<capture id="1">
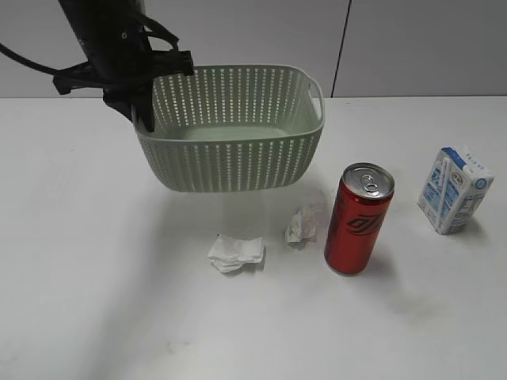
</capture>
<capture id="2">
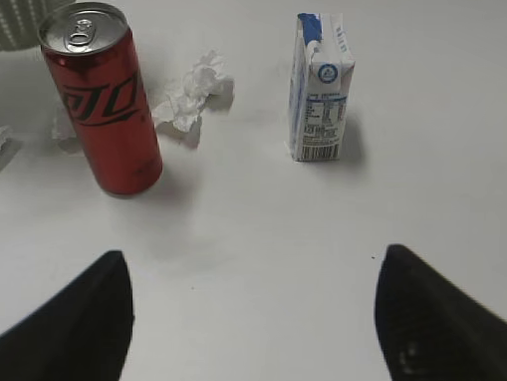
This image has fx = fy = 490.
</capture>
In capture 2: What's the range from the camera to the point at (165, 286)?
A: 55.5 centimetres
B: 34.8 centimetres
B: 34.8 centimetres
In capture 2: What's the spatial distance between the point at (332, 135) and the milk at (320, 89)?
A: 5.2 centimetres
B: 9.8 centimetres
A: 5.2 centimetres
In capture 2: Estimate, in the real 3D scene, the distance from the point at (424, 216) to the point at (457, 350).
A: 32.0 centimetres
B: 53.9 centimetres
A: 32.0 centimetres
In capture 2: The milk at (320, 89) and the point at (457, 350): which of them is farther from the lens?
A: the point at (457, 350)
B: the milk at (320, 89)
B: the milk at (320, 89)
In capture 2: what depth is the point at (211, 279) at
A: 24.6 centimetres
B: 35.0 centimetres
B: 35.0 centimetres
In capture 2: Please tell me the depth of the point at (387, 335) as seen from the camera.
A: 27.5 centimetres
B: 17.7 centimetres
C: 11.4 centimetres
C: 11.4 centimetres
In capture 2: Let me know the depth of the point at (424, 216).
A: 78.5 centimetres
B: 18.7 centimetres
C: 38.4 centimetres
C: 38.4 centimetres
